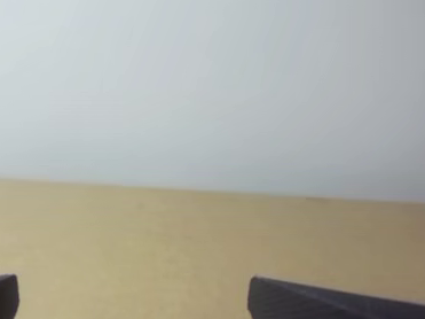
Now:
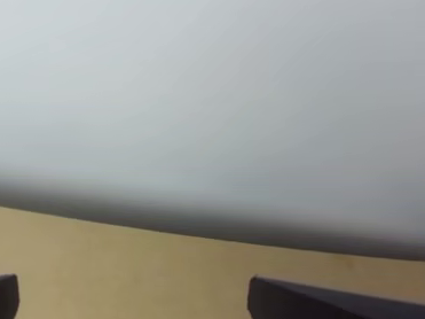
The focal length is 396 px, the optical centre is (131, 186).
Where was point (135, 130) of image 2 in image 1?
[128, 127]
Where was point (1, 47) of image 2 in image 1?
[26, 75]
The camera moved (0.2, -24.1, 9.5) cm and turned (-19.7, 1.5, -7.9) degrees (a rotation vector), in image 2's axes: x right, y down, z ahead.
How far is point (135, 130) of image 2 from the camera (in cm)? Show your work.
In image 1: (128, 127)
Lens distortion: small
Corrected for the turn = (128, 127) rotated by (19.7, -1.5, 7.9) degrees = (136, -26)
Shift in y = -26 - 130 = -156 px
Pixels from centre = -26 - 186 = -212 px
Depth = (focal length * move down - pixels from centre * move ahead) / shift = (396 * (-24.1) - (-212) * 9.5) / (-156) = (-9543.6 - (-2014)) / (-156) = -7529.6 / (-156) = 48.3 cm
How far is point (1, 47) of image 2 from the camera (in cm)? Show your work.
In image 1: (26, 75)
Lens distortion: too large to triangulate
Depth ~ 42.0 cm
